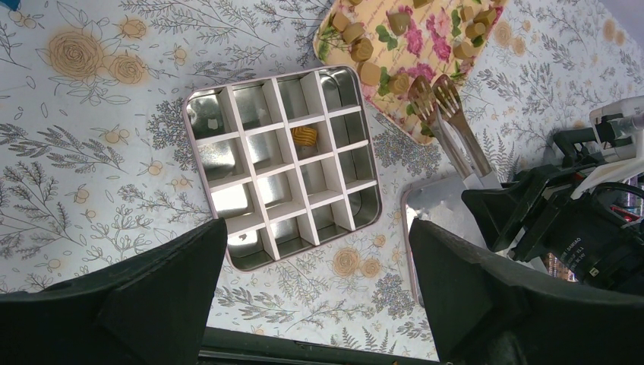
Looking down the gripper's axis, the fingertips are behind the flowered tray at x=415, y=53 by 0.336 m.
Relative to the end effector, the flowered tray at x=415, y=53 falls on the right.
